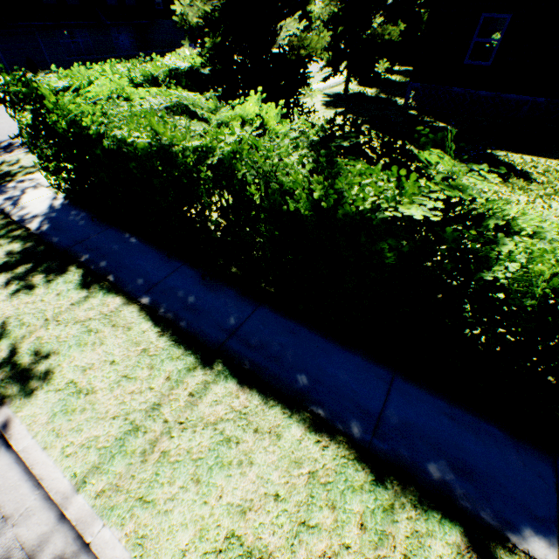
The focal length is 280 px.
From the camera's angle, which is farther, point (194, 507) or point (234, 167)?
point (234, 167)

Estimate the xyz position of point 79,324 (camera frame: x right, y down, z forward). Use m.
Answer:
(-3.04, 0.68, 4.24)

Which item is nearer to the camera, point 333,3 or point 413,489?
point 413,489

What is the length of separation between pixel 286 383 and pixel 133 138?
4153 millimetres

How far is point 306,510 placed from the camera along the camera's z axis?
271 cm

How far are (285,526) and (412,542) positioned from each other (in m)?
1.17

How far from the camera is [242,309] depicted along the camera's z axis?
177 inches

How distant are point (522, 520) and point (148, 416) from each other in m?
4.01

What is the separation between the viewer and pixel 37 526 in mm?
2691

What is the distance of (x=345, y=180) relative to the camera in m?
2.97

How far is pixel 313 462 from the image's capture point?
3.00 m

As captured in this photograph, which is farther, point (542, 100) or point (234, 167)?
point (542, 100)

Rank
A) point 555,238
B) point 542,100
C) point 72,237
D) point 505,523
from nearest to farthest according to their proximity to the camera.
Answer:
point 505,523
point 555,238
point 72,237
point 542,100

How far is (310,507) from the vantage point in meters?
2.73

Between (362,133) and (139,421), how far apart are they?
4.41 meters

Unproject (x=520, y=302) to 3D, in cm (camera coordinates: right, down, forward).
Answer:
(221, 21, 257)

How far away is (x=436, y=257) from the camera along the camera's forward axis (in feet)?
12.7

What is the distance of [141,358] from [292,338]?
2112mm

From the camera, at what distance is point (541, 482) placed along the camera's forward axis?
2.91m

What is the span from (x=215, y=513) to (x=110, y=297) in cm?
352

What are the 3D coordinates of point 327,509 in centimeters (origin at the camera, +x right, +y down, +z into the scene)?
(47, 224, 272)

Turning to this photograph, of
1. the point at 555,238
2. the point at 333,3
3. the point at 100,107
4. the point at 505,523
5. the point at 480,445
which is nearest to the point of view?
the point at 505,523

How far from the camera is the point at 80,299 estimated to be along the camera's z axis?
460 centimetres
